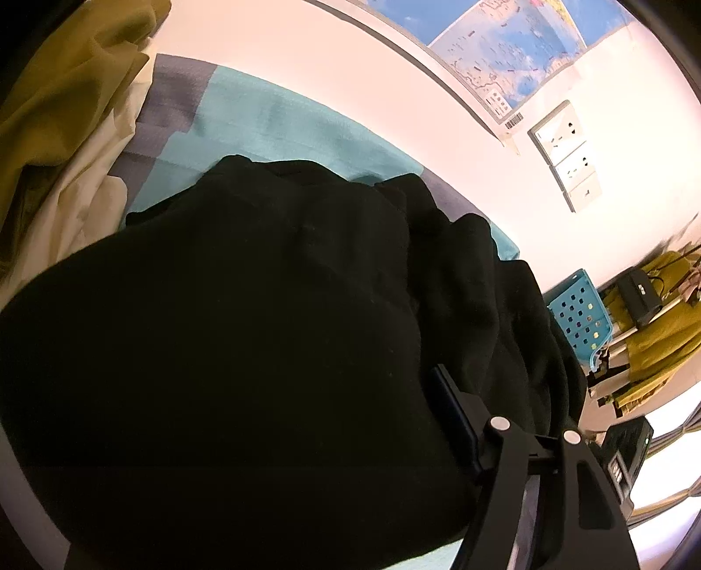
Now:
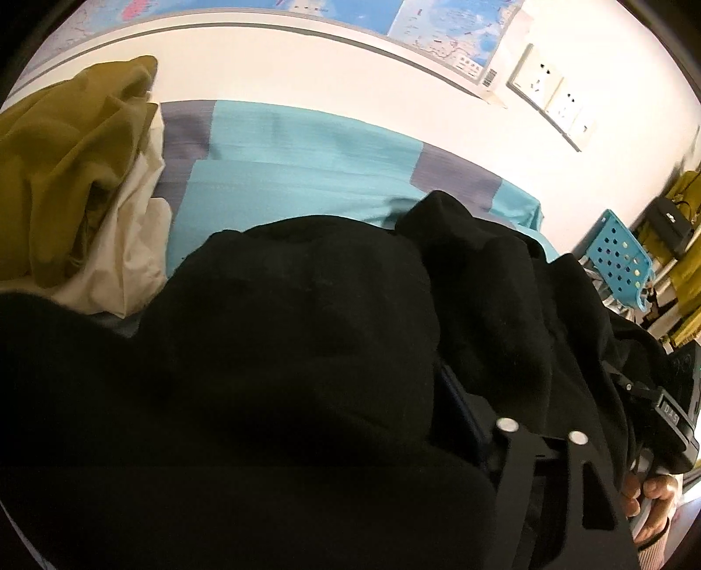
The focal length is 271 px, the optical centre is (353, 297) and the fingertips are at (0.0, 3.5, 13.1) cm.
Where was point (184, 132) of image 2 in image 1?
[172, 94]
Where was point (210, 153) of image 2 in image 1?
[194, 125]
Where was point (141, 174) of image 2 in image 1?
[103, 143]
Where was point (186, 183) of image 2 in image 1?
[154, 161]
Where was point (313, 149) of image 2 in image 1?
[309, 148]
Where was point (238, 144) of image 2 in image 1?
[228, 122]
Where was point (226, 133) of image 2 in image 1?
[218, 106]
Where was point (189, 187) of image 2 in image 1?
[156, 167]
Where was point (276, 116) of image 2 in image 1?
[278, 100]
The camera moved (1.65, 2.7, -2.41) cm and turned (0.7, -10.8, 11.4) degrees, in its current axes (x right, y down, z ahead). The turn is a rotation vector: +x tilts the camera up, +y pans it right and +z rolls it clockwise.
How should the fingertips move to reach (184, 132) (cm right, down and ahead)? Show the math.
In image 1: (172, 94)
Lens distortion: too large to triangulate
Estimated depth ≈ 18.8 cm
Right of the camera ≈ -16.5 cm
Down from the camera ≈ -16.1 cm
Offset = (right, down, depth) − fingertips = (-16.5, -16.1, 18.8) − (0.0, 3.5, 13.1) = (-16.5, -19.6, 5.7) cm
Between the fingers? no
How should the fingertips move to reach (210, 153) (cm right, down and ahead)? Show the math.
In image 1: (194, 125)
Lens distortion: too large to triangulate
Estimated depth ≈ 21.0 cm
Right of the camera ≈ -14.0 cm
Down from the camera ≈ -14.1 cm
Offset = (right, down, depth) − fingertips = (-14.0, -14.1, 21.0) − (0.0, 3.5, 13.1) = (-14.0, -17.6, 7.9) cm
Between the fingers? no
